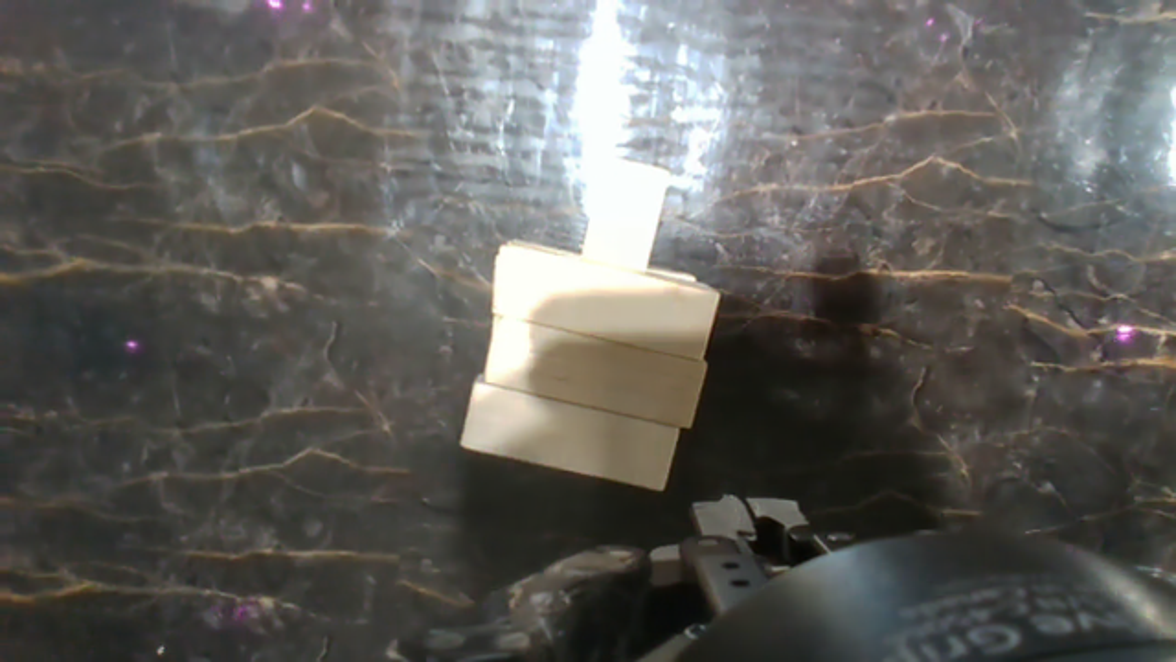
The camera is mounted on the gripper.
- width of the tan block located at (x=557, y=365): 0.023 m
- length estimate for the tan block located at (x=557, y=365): 0.075 m
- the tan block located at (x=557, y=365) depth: 0.292 m
